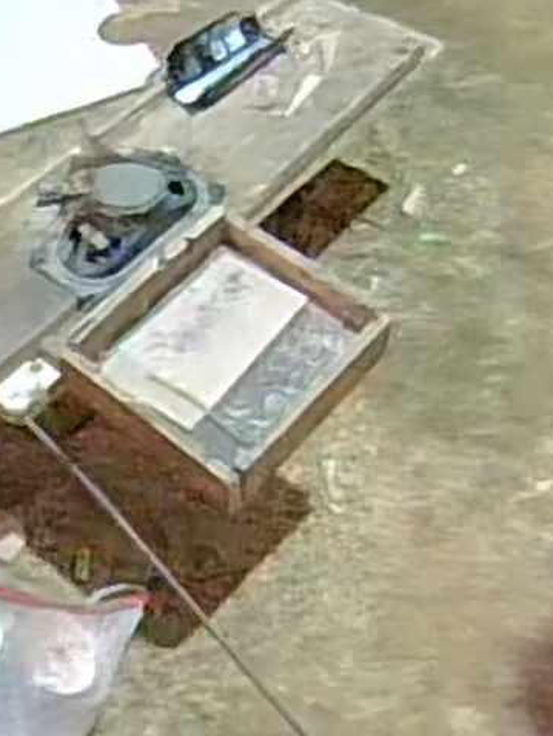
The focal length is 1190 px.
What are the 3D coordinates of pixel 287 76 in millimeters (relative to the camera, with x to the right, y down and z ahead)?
(8, -211, 850)

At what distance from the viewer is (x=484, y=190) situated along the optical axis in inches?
39.90

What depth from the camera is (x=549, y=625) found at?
30.91 inches

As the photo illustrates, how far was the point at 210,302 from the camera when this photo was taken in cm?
72.8

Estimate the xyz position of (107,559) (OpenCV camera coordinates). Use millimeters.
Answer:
(-116, 130, 818)

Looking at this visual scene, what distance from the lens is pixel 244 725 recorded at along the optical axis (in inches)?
28.59

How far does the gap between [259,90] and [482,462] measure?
30.7cm

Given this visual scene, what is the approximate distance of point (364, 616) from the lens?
2.559ft

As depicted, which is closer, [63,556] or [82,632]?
[82,632]

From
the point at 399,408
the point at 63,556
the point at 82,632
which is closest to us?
the point at 82,632

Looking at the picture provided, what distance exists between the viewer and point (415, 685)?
2.445ft

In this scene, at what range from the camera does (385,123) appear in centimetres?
106.9

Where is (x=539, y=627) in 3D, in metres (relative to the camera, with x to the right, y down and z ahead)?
(0.166, 0.163, 0.797)

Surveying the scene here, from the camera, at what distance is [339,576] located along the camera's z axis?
0.80 meters

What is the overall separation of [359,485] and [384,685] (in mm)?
159

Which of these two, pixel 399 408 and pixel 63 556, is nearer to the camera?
pixel 63 556

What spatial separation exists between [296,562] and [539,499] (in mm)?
174

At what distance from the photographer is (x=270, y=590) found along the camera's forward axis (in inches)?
31.12

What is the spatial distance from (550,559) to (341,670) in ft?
0.55

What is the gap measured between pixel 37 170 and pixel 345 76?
0.770 feet

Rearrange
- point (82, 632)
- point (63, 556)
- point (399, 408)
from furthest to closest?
point (399, 408) > point (63, 556) > point (82, 632)

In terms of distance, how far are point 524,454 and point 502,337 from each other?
10.5 centimetres
